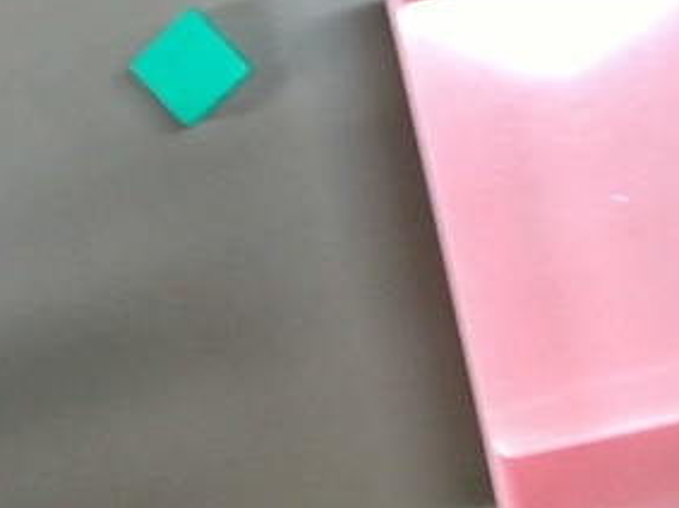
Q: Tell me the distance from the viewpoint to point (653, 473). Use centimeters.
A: 56.7
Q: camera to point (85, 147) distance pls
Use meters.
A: 0.571
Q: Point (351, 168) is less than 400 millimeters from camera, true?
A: No
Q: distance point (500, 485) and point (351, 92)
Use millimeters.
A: 247
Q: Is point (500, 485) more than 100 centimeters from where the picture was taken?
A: No
